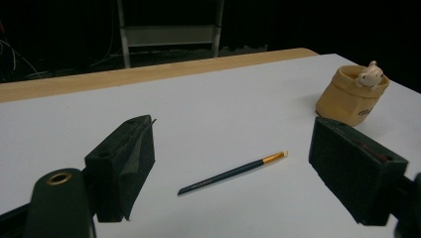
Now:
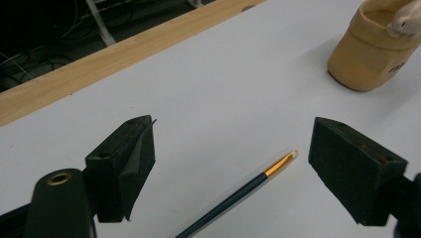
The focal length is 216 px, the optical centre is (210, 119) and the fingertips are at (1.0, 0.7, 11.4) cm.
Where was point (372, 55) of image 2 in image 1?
[346, 98]
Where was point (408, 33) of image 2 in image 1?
[368, 85]
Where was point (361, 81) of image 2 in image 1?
[339, 118]
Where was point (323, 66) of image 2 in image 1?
[312, 107]
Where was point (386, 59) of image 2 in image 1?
[355, 102]
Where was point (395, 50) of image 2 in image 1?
[361, 96]
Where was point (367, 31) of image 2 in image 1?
[343, 81]
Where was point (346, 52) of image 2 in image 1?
[328, 96]
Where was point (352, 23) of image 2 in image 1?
[334, 77]
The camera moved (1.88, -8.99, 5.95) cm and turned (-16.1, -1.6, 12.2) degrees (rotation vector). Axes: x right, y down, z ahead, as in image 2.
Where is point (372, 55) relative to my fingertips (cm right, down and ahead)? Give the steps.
Same point in image 1: (346, 98)
Lens distortion: small
Corrected for the turn = (346, 98) rotated by (16.1, 1.6, -12.2) degrees = (352, -1)
Parallax in y = -1 - 55 = -56 px
Pixels from centre = -1 - 119 = -120 px
Depth = (focal length · move down - pixels from centre · move ahead) / parallax = (216 · (-8.99) - (-120) · 5.95) / (-56) = (-1941.84 - (-714)) / (-56) = -1227.84 / (-56) = 21.9 cm
Right of the camera ≈ 16.6 cm
Down from the camera ≈ -6.6 cm
From the fingertips = (right, down, depth) - fingertips = (16.6, -6.6, 21.9) - (1.0, 0.7, 11.4) = (15.6, -7.3, 10.5) cm
Would the fingertips close on that exact spot? no
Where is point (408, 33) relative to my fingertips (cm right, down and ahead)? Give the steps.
Same point in image 1: (368, 85)
Lens distortion: small
Corrected for the turn = (368, 85) rotated by (16.1, 1.6, -12.2) degrees = (377, -23)
Parallax in y = -23 - 33 = -56 px
Pixels from centre = -23 - 119 = -142 px
Depth = (focal length · move down - pixels from centre · move ahead) / parallax = (216 · (-8.99) - (-142) · 5.95) / (-56) = (-1941.84 - (-844.9)) / (-56) = -1096.94 / (-56) = 19.6 cm
Right of the camera ≈ 18.1 cm
Down from the camera ≈ -7.9 cm
From the fingertips = (right, down, depth) - fingertips = (18.1, -7.9, 19.6) - (1.0, 0.7, 11.4) = (17.1, -8.6, 8.2) cm
Would the fingertips close on that exact spot? no
